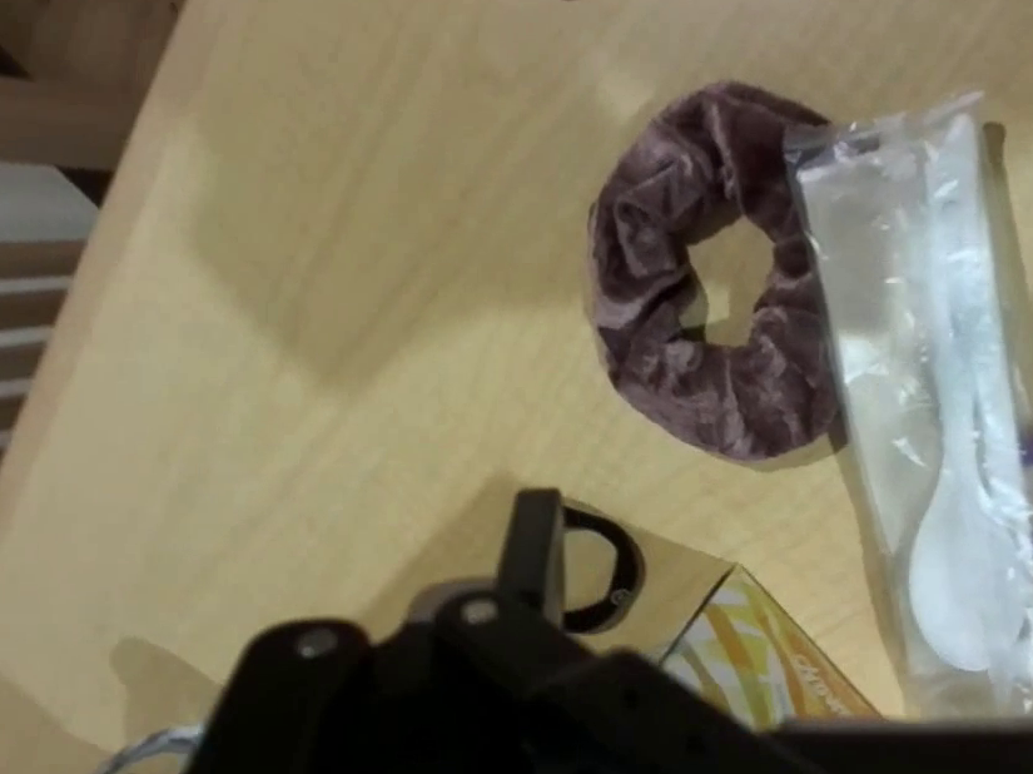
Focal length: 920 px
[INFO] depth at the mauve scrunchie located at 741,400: 282 millimeters
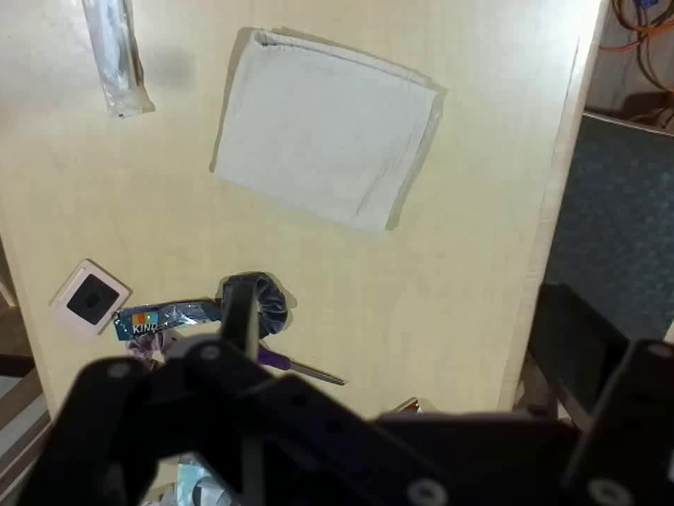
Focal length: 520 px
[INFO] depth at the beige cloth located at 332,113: 587 millimeters
